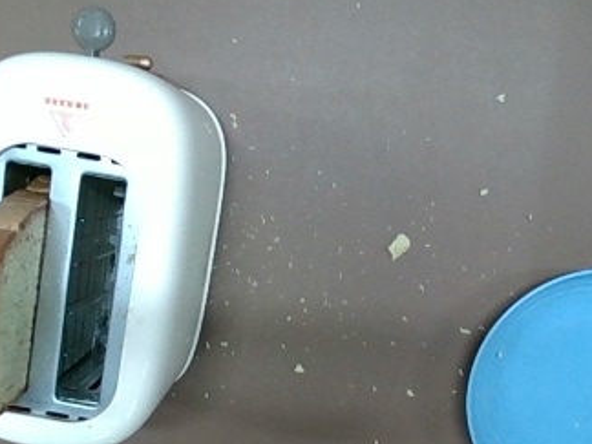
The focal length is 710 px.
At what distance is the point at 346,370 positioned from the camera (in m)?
0.545

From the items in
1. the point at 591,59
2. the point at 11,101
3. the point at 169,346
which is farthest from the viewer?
the point at 591,59

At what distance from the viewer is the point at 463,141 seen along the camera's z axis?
53.4 centimetres

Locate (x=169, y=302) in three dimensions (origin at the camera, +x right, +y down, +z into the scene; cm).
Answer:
(-7.0, 4.5, 38.8)

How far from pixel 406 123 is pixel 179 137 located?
0.687 ft

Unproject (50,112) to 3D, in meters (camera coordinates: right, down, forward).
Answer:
(-0.128, -0.057, 0.372)

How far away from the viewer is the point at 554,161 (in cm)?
53.4

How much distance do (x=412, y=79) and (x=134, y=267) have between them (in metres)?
0.263

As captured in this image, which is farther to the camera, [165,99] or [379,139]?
[379,139]

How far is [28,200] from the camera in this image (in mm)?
368

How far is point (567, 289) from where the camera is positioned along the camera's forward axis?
21.03 inches

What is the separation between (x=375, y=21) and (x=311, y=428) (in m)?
0.312

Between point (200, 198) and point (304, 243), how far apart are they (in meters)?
0.134

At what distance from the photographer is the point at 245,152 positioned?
1.755 ft

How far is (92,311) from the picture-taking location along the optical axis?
43.5cm

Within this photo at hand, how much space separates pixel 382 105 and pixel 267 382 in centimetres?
22.8

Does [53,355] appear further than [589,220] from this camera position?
No

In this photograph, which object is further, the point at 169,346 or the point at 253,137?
the point at 253,137

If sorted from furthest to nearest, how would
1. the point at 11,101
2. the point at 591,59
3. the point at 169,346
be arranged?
the point at 591,59 > the point at 169,346 > the point at 11,101

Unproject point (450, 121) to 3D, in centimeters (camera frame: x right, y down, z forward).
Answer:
(11.3, -7.3, 53.3)

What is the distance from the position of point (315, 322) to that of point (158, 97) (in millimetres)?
234

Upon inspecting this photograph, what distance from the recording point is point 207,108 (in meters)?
0.518

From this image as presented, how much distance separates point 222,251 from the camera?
54.0 cm
